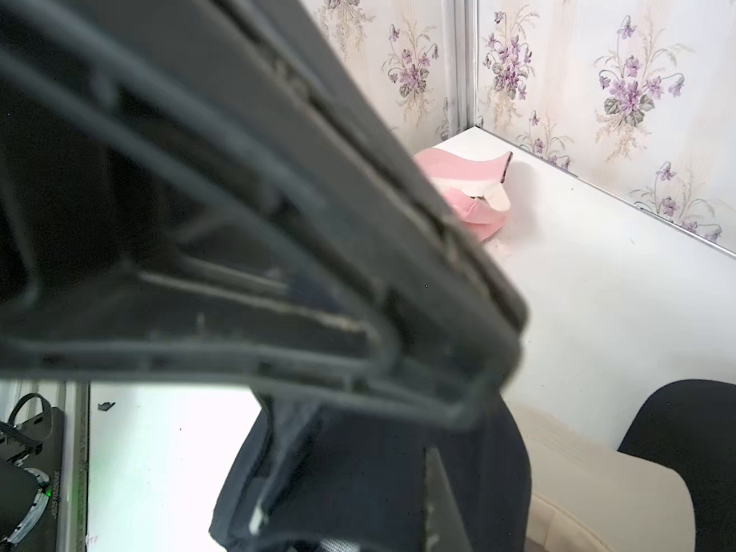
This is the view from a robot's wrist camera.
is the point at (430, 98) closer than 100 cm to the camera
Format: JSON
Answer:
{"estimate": true}
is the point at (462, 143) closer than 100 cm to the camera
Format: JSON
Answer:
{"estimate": true}
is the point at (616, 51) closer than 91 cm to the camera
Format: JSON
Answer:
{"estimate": true}
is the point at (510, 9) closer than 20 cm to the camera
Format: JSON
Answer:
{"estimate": false}
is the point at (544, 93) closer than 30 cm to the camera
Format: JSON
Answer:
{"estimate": false}
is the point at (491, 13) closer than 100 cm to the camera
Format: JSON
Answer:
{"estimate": true}
